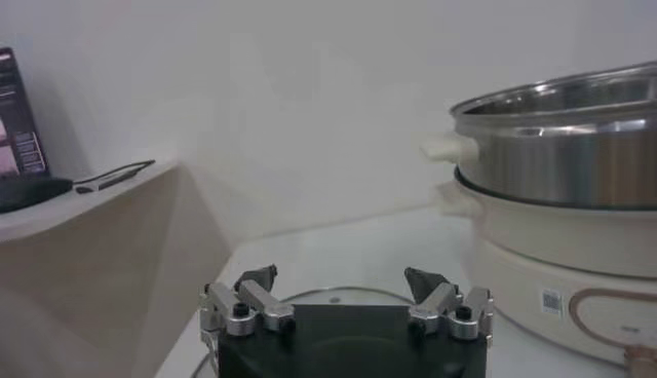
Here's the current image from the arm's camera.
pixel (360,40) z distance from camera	0.627 m
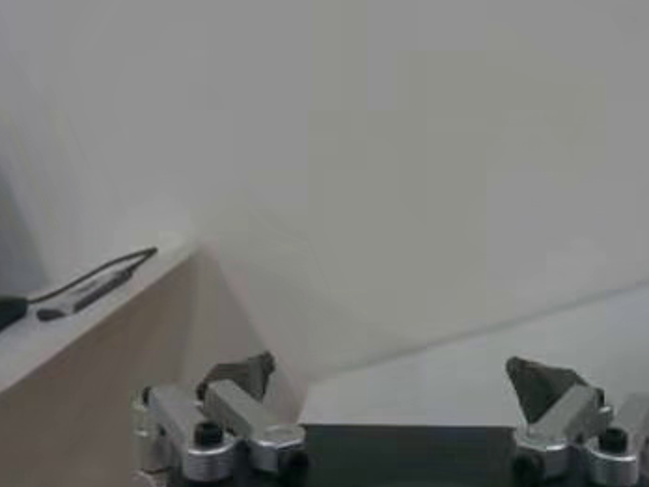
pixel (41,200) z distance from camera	0.773 m
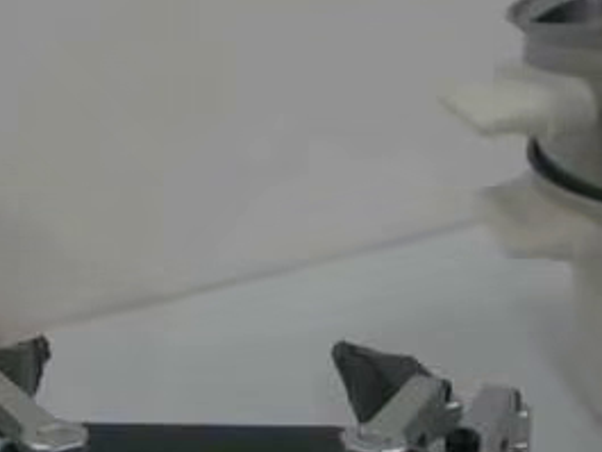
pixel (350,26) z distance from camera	0.657 m
